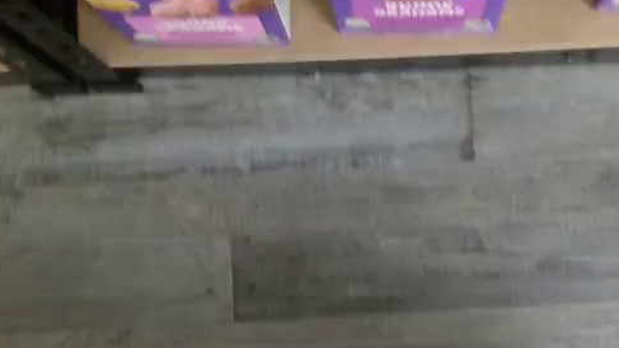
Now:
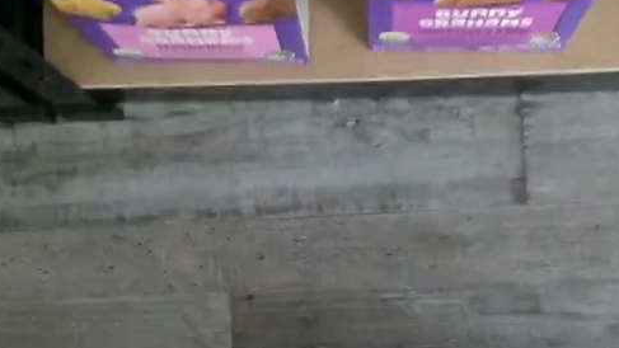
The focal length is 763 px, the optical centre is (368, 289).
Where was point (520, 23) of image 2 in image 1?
[455, 12]
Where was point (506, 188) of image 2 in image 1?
[456, 148]
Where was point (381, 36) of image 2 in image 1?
[347, 23]
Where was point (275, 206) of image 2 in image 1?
[266, 164]
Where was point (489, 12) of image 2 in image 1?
[428, 4]
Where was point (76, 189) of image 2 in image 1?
[105, 151]
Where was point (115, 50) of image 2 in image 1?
[135, 36]
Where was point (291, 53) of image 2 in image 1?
[275, 38]
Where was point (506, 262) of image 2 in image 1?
[456, 209]
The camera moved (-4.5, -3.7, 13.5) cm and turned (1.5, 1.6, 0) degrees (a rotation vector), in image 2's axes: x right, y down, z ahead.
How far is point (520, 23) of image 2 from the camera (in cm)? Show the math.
Same point in image 1: (455, 12)
Lens distortion: small
With the camera's turn undone = (455, 12) rotated by (-1.5, -1.6, 0) degrees = (433, 35)
Disparity in x = 433 − 520 = -87 px
Pixels from centre = 433 − 368 = 65 px
Depth = (focal length × move right − pixels from centre × move ahead) / disparity = (763 × (-4.5) − 65 × 13.5) / (-87) = (-3433.5 − 877.5) / (-87) = -4311 / (-87) = 49.6 cm
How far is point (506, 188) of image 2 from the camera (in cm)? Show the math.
Same point in image 1: (456, 148)
Lens distortion: small
With the camera's turn undone = (456, 148) rotated by (-1.5, -1.6, 0) degrees = (434, 169)
Disparity in x = 434 − 506 = -72 px
Pixels from centre = 434 − 368 = 66 px
Depth = (focal length × move right − pixels from centre × move ahead) / disparity = (763 × (-4.5) − 66 × 13.5) / (-72) = (-3433.5 − 891) / (-72) = -4324.5 / (-72) = 60.1 cm
